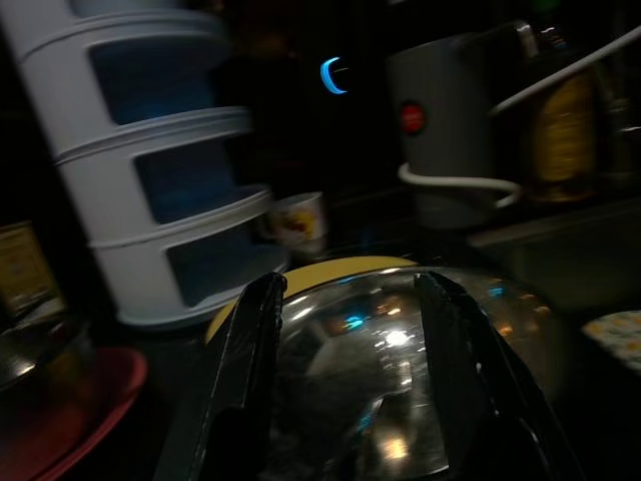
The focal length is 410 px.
Measured from the camera, the spot at (113, 393) is 33.1 cm away.
Depth-wise, the spot at (330, 253) exceeds the spot at (177, 450) by 51.3 cm.
In camera coordinates, the spot at (103, 77) has a depth of 39.4 cm.
As the crow flies, the spot at (177, 450) to the spot at (103, 77) is 42.6 cm.
From the viewpoint of this photo, the spot at (20, 277) is 56.2 cm away.
The depth gap between the spot at (273, 328) and the farther spot at (199, 35) is 34.5 cm.
